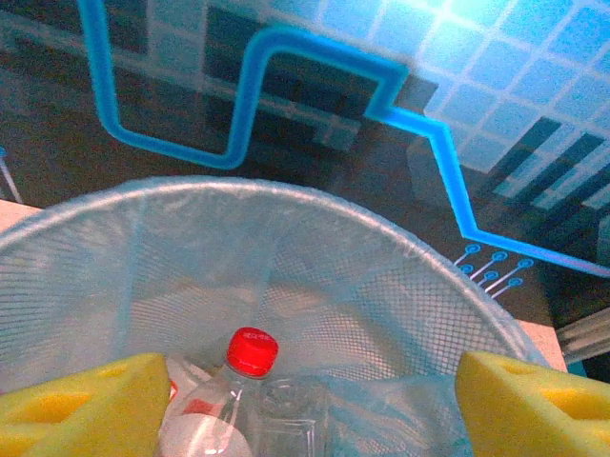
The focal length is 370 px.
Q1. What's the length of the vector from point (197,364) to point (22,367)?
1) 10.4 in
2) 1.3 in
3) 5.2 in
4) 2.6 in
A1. 3) 5.2 in

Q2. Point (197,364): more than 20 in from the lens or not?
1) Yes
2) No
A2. 2) No

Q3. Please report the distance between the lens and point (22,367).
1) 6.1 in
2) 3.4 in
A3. 1) 6.1 in

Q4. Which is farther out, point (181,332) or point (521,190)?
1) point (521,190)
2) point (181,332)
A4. 1) point (521,190)

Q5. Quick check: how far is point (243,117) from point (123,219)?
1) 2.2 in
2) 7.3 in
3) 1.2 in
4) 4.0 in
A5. 2) 7.3 in

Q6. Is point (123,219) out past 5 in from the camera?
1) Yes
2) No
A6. 1) Yes

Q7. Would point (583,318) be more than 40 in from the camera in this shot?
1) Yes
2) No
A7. 2) No

